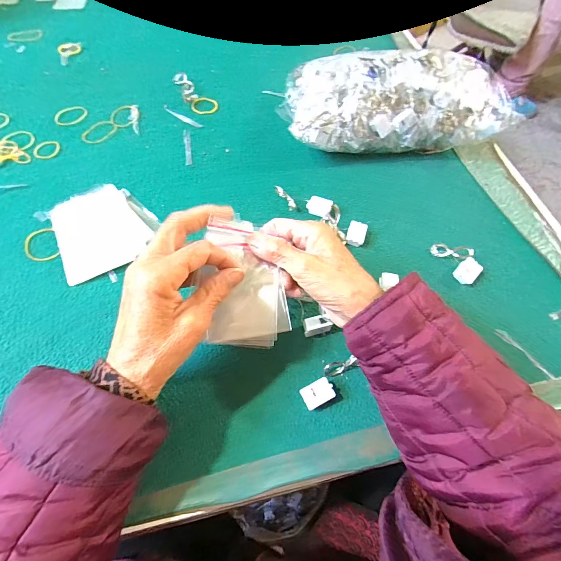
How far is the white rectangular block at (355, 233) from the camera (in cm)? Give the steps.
Edges: (359, 221), (353, 246)
True size ~ 3.0 cm
Size in the image = sqrt((359 - 353)**2 + (246 - 221)**2) = 26 px
Focal length ~ 320 px
Distance from the camera = focal length * true size / size in the image = 320 * 3.0 / 26 = 36.9 cm
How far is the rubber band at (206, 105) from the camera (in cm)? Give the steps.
Edges: (190, 104), (219, 107)
True size ~ 4.3 cm
Size in the image = sqrt((219 - 190)**2 + (107 - 104)**2) = 29 px
Distance from the camera = focal length * true size / size in the image = 320 * 4.3 / 29 = 47.4 cm
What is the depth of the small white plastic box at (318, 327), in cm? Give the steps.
Edges: (303, 329), (333, 323)
True size ~ 3.0 cm
Size in the image = sqrt((333 - 303)**2 + (329 - 323)**2) = 31 px
Distance from the camera = focal length * true size / size in the image = 320 * 3.0 / 31 = 31.0 cm
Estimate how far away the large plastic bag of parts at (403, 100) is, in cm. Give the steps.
Edges: (281, 106), (518, 102)
True size ~ 32.2 cm
Size in the image = sqrt((518 - 281)**2 + (106 - 102)**2) = 237 px
Distance from the camera = focal length * true size / size in the image = 320 * 32.2 / 237 = 43.5 cm
